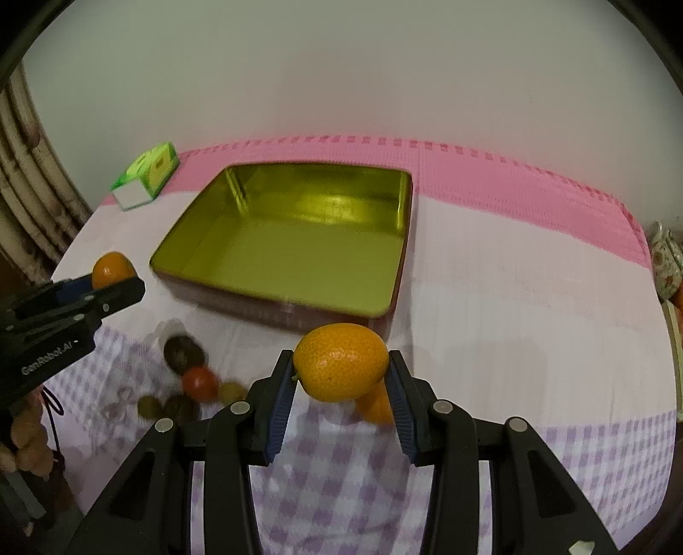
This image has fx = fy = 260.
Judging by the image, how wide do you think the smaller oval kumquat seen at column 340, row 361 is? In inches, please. approximately 1.5 inches
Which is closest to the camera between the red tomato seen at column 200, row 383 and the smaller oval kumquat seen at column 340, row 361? the smaller oval kumquat
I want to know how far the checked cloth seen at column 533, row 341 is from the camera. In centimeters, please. approximately 17.6 centimeters
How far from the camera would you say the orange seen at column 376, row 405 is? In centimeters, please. approximately 14.4 centimeters
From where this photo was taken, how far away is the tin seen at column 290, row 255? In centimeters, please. approximately 25.4 centimeters
